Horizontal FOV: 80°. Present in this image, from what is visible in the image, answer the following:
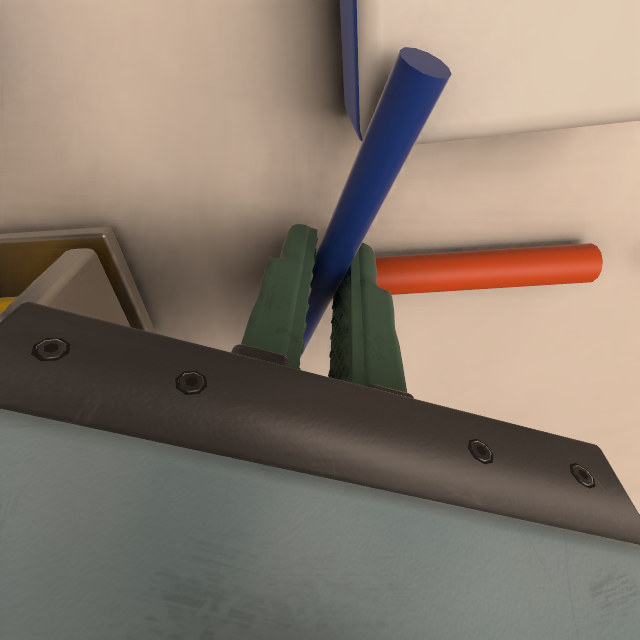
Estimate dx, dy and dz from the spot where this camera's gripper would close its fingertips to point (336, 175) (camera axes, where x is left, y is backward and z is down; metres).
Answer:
(-0.004, -0.005, -0.034)

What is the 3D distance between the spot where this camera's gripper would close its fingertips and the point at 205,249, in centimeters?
6.0

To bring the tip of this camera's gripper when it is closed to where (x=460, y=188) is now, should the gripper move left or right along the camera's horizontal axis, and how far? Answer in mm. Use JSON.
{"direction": "right", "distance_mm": 57}

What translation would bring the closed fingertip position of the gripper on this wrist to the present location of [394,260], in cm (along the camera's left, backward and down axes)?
(-3.1, -1.8, -0.1)

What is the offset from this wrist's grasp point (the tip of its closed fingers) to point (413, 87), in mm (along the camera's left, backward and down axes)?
(-17, 72, -22)

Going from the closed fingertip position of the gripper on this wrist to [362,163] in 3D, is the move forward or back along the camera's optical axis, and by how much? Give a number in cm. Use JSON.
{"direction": "back", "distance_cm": 5.5}

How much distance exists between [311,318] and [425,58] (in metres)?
0.09

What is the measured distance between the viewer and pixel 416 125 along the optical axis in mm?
85

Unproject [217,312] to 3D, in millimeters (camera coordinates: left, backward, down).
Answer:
(53, -196, -4)

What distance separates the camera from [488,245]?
0.18m

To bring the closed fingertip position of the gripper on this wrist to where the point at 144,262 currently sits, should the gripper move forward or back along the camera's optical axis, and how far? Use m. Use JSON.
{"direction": "forward", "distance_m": 0.027}

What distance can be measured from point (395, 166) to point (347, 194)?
15mm

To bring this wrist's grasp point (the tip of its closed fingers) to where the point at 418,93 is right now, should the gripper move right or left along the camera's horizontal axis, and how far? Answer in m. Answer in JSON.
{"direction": "right", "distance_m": 0.018}

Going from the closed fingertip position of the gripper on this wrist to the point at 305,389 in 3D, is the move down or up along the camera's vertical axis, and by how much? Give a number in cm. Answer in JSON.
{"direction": "down", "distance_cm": 3.7}

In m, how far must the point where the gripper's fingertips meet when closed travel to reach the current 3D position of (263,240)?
0.04

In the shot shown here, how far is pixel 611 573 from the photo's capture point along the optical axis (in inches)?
2.17

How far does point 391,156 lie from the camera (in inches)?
3.57

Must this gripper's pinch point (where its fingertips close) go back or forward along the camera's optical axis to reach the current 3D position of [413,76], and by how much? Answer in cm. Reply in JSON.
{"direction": "back", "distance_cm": 7.4}

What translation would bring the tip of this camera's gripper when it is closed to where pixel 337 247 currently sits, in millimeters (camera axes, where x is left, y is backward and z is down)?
(-3, 34, 3)
